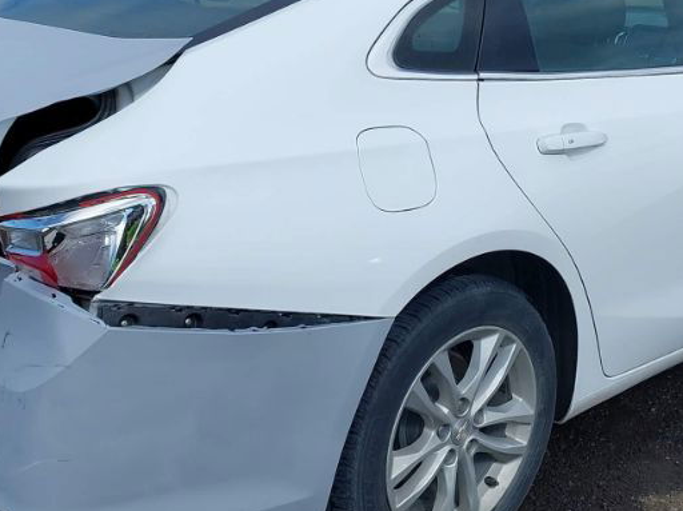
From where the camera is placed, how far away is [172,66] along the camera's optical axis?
232cm

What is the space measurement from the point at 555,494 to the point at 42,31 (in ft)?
6.30

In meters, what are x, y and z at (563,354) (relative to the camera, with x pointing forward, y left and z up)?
(3.02, -0.61, -0.27)

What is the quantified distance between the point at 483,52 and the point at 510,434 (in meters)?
0.99

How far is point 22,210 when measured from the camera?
2.09 metres

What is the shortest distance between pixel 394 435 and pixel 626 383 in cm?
98

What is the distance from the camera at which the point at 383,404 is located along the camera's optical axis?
2.47 meters

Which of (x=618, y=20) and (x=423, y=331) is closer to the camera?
(x=423, y=331)

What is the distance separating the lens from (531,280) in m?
2.88

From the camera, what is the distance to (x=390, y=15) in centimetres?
258

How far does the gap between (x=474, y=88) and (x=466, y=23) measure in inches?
7.7

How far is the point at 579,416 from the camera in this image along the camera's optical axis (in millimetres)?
3734

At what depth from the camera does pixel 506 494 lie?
9.60ft

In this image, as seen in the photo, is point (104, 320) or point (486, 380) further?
point (486, 380)

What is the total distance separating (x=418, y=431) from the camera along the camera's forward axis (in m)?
2.70

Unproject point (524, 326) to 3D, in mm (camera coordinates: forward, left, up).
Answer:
(2788, -462, -177)

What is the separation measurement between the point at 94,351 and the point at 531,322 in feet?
3.88

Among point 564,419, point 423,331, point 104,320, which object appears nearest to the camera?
point 104,320

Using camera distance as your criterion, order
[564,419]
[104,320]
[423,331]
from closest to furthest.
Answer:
[104,320], [423,331], [564,419]

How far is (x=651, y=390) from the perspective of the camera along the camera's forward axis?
3935 millimetres

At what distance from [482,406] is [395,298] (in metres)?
0.54

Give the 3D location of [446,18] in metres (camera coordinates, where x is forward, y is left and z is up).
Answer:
(2.69, -0.26, 0.59)
